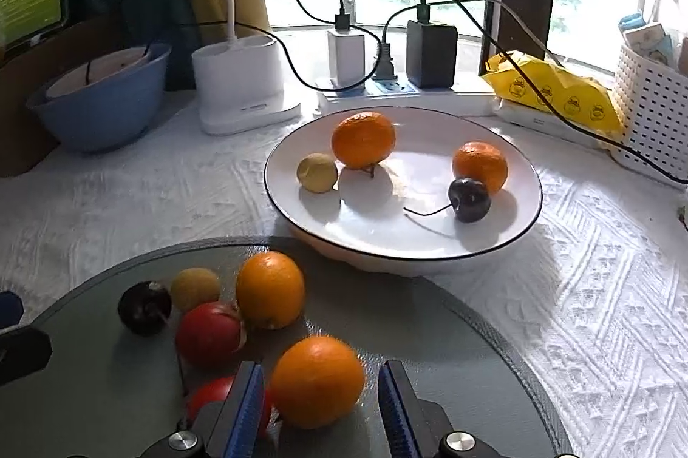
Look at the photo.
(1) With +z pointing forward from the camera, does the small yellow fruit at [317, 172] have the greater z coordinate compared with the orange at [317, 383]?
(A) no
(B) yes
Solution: (B)
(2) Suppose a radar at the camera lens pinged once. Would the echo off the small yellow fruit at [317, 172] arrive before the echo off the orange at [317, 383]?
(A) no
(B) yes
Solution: (A)
